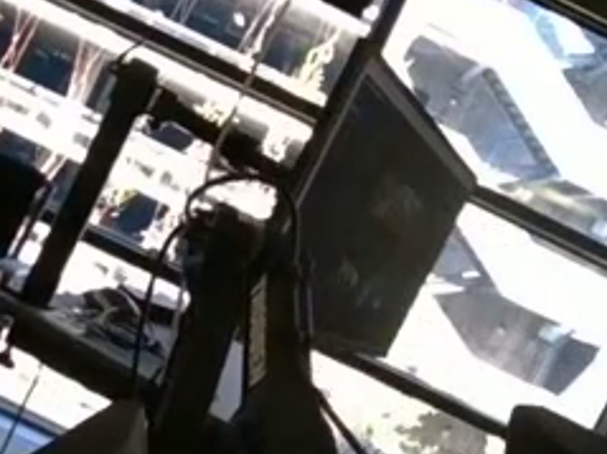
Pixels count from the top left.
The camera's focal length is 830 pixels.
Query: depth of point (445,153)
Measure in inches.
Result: 52.6
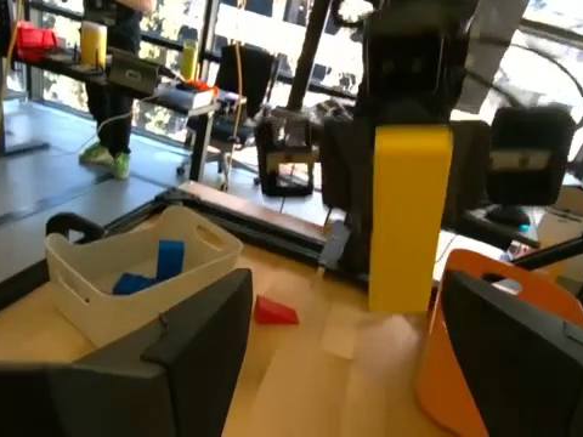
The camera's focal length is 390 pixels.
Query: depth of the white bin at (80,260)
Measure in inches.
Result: 18.4
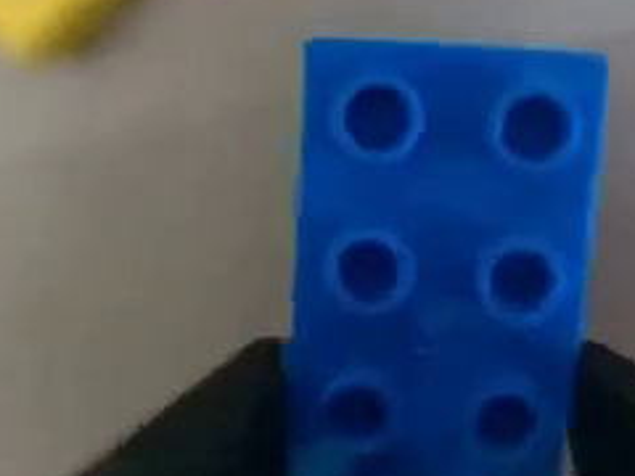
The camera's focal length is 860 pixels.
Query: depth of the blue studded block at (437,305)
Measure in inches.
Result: 3.4
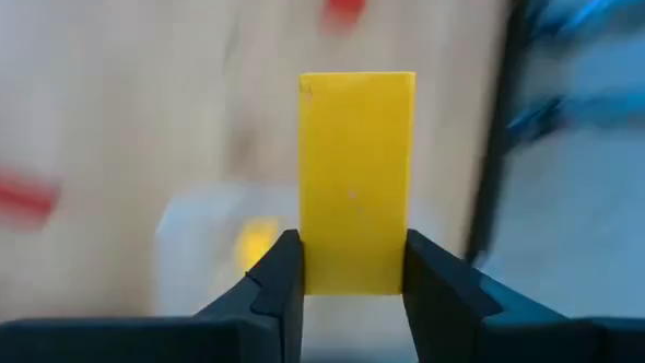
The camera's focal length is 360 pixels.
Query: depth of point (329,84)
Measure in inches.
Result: 3.3
